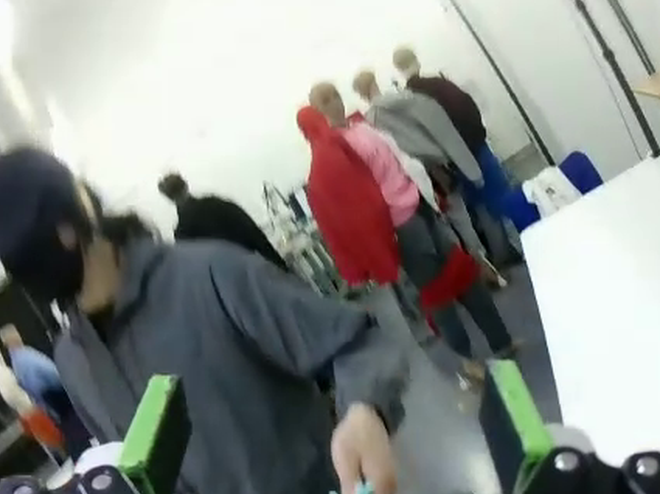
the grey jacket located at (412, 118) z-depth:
309 cm
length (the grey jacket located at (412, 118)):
76 cm
